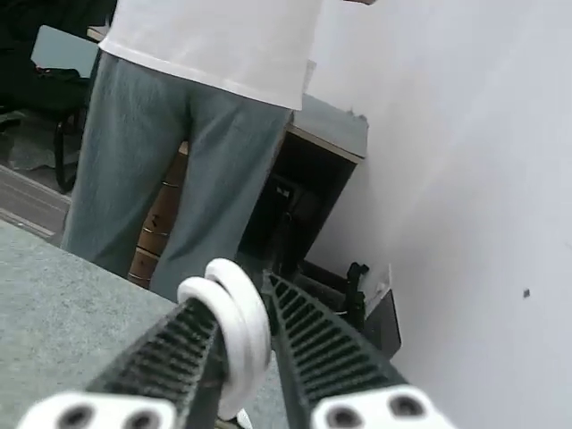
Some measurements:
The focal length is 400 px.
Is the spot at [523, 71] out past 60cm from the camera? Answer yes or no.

yes

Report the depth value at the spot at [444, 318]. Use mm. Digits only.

1066

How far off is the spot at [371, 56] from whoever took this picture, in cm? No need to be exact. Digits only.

154

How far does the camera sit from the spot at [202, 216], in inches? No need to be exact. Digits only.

37

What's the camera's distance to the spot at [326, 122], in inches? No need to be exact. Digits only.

57

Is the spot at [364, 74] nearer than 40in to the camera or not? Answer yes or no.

no

